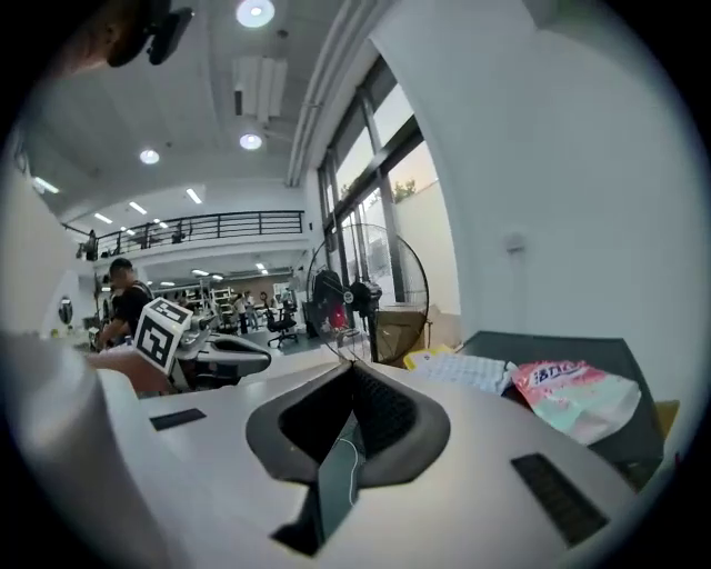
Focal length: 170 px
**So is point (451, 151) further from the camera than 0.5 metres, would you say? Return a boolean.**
true

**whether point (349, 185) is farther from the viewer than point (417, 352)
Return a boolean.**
true

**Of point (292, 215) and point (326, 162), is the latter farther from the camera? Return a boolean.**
false

